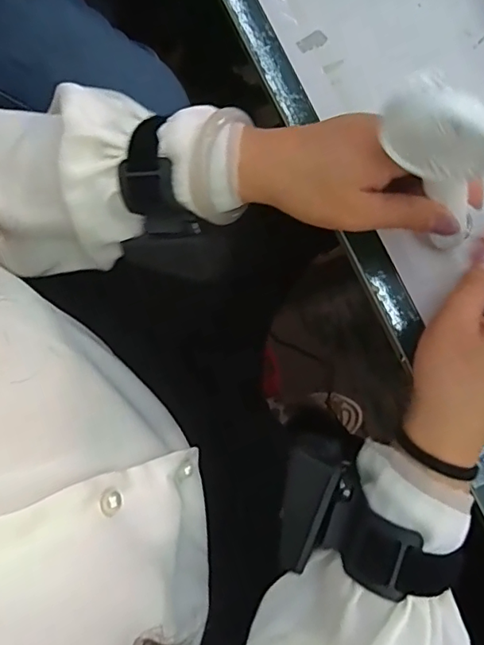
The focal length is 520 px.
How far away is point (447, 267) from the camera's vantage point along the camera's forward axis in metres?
0.339

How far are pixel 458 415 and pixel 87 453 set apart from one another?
18.0 cm

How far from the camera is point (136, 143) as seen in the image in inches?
12.05

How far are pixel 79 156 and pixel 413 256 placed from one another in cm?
22.2

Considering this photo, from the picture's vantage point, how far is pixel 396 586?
272mm

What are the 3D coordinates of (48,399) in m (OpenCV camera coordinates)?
(-0.079, 0.030, 0.242)

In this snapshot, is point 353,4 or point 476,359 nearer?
point 476,359

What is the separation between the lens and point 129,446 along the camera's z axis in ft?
0.928

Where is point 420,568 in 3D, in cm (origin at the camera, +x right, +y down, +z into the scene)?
(9.0, 11.9, 27.1)

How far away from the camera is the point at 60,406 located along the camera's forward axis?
0.247 meters

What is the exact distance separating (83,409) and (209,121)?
0.167 m

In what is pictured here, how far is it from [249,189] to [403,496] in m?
0.184

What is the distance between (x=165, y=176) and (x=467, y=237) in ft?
0.652

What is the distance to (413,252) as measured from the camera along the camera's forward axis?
0.345m

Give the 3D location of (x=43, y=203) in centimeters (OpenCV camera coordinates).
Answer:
(-12.0, -7.6, 33.3)

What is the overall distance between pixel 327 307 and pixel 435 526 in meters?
0.832

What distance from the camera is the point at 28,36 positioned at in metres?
0.559

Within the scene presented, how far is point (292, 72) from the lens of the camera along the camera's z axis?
369 mm

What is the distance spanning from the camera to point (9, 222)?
33.8 centimetres
